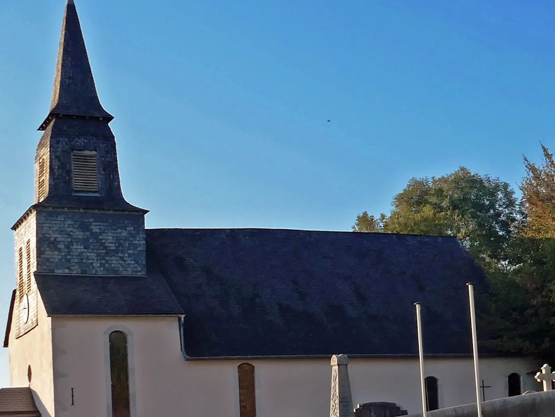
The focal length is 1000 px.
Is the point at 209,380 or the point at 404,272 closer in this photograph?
the point at 209,380

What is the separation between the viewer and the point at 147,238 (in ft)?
121

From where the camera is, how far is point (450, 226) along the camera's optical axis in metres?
55.1

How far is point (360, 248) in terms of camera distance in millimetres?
40116

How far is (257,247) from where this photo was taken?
38571 millimetres

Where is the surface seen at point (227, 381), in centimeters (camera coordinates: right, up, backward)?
(-170, -582, -3337)

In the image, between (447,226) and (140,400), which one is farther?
(447,226)

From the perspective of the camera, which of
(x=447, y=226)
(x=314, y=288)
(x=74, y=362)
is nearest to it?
(x=74, y=362)

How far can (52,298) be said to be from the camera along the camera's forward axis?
32.1 meters

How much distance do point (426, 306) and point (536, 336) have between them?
4159 millimetres

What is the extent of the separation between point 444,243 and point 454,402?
7.59 meters

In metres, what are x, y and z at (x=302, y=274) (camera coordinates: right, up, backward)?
(0.95, -2.51, -37.93)

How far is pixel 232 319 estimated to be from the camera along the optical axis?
34825 millimetres

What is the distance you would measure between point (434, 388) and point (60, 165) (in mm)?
15666

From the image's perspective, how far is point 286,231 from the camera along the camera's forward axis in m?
39.7

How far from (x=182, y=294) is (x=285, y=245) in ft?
18.4

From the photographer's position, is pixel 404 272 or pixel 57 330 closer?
pixel 57 330

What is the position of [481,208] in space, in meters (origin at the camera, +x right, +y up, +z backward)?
(11.94, -0.02, -59.13)

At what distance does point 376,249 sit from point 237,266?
6.29 m

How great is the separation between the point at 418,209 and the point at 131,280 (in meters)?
28.7

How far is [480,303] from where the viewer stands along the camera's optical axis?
39.0 metres

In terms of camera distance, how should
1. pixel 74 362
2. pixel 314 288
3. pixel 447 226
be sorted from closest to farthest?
pixel 74 362 < pixel 314 288 < pixel 447 226

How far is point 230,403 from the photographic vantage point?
109 feet
